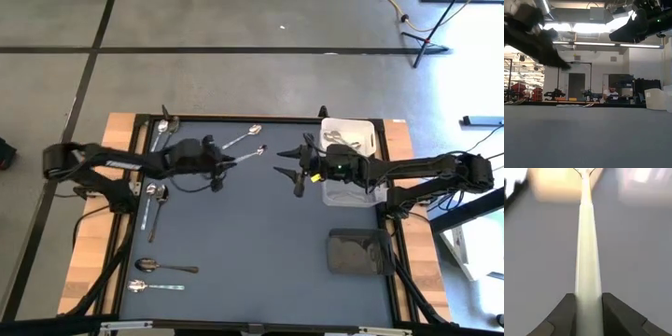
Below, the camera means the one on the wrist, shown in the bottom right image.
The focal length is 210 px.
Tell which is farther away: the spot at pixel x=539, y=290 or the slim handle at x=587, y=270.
the spot at pixel x=539, y=290
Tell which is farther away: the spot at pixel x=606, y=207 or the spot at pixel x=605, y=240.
the spot at pixel x=606, y=207
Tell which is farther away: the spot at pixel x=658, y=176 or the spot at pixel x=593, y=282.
the spot at pixel x=658, y=176
